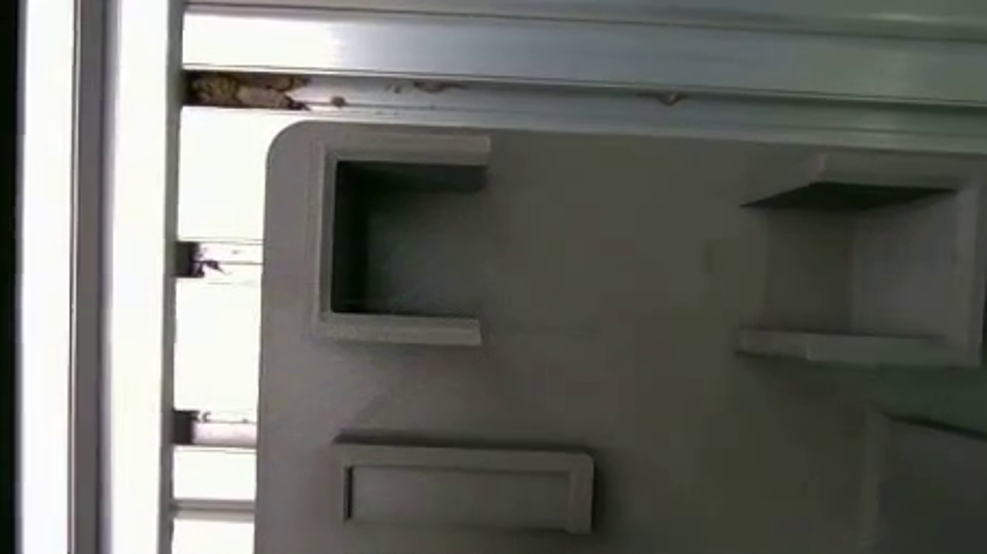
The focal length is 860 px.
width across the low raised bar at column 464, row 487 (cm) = 1.8
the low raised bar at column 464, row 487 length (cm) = 5.6
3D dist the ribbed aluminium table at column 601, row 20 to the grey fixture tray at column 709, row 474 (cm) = 10.9
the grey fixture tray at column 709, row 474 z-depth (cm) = 19.9
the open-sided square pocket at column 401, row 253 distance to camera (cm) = 19.6
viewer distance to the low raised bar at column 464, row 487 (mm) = 190
